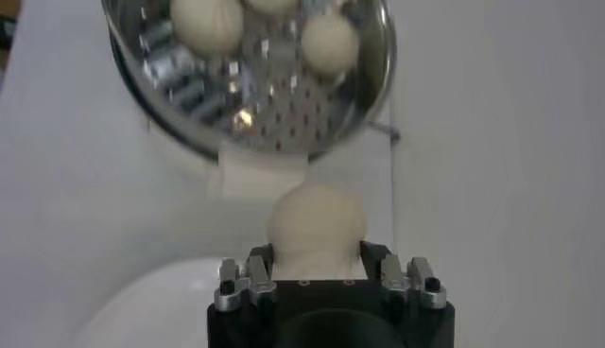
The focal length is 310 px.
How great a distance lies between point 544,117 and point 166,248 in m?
0.525

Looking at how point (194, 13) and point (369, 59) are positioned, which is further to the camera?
point (369, 59)

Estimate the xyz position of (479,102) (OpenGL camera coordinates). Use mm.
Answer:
(270, 119, -477)

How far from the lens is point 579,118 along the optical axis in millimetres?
365

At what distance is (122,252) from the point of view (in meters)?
0.399

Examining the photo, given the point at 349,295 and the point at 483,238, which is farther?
the point at 483,238

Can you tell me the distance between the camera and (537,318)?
0.367 meters

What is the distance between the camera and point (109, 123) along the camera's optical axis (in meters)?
0.421

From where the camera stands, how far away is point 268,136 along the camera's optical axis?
1.143ft

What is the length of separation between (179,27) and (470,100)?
16.91 inches

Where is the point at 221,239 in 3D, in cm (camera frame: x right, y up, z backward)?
(-12.0, -8.6, -45.0)

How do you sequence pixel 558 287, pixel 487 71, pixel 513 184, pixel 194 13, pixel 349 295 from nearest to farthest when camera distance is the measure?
pixel 349 295 < pixel 194 13 < pixel 558 287 < pixel 513 184 < pixel 487 71

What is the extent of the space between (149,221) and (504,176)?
49.0cm

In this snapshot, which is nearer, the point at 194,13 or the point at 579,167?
the point at 194,13

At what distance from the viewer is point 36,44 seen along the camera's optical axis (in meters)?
0.406

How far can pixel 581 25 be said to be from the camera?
14.70 inches

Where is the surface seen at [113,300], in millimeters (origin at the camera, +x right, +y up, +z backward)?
(-232, -146, -375)

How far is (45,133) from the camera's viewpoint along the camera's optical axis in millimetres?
392

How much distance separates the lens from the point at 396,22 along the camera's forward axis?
65.9cm

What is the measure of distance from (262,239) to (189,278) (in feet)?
0.377

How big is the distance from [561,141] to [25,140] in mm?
662

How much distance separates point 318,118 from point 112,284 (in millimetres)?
330

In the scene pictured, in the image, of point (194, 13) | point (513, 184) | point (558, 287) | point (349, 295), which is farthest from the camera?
point (513, 184)
